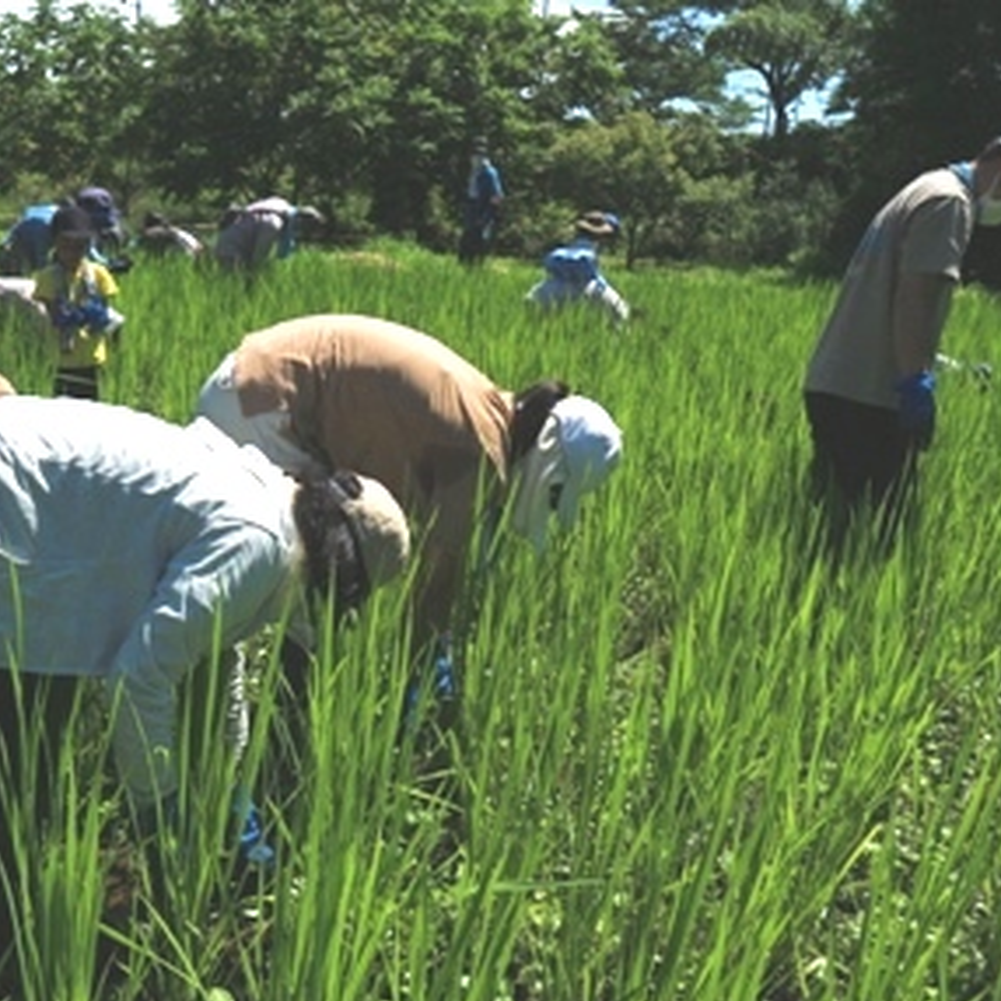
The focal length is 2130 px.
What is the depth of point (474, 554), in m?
4.080
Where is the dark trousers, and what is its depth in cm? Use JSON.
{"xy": [859, 463], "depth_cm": 490.5}
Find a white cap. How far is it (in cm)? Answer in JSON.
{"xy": [565, 467], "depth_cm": 390.8}
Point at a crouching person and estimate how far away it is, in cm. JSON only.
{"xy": [92, 593], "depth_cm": 324.9}
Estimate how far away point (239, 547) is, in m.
3.138
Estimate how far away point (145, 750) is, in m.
3.176
